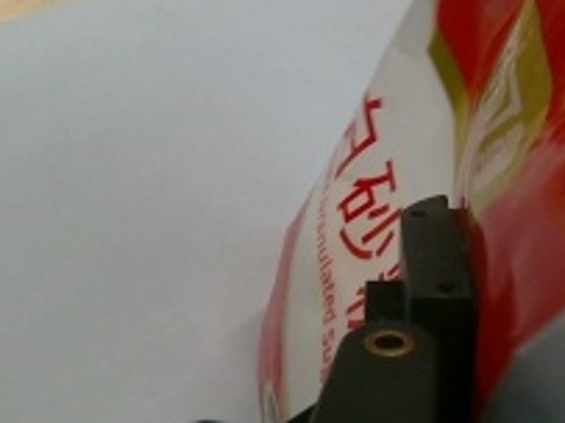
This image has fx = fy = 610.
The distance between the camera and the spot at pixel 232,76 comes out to 11.6 inches.
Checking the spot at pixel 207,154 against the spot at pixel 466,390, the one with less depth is the spot at pixel 466,390.
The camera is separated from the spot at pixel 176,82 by 11.3 inches.
